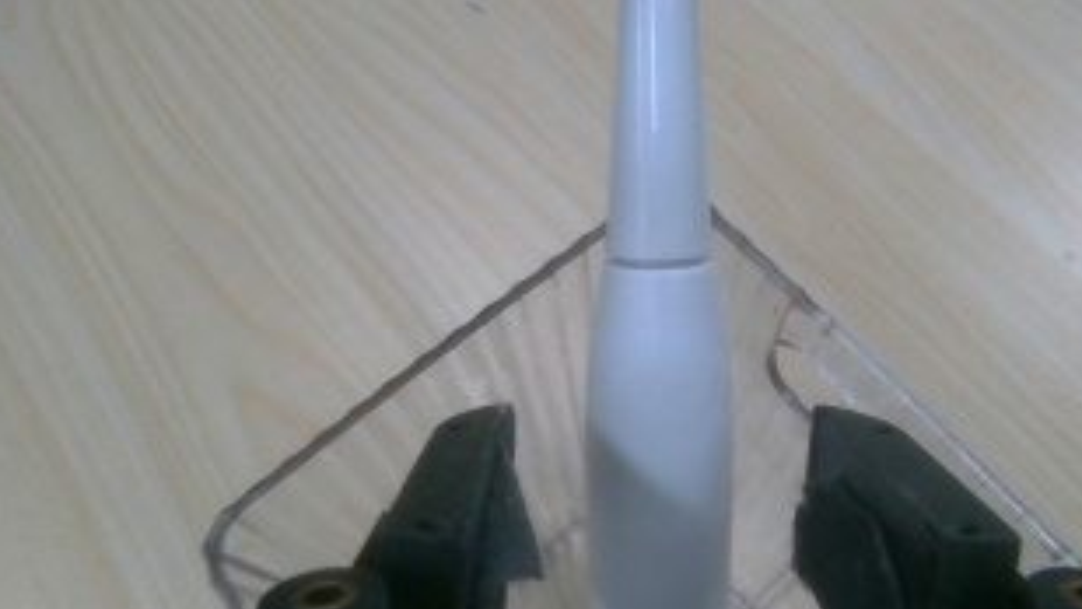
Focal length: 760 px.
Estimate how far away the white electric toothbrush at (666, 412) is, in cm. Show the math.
Actual span: about 2.1 cm
Endpoints: (586, 412), (730, 412)
Apparent span = 730 - 586 = 144 px
Depth = focal length * actual span / apparent span = 760 * 2.1 / 144 = 11.1 cm
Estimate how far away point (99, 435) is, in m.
0.23
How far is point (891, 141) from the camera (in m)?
0.27
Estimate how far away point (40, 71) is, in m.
0.29
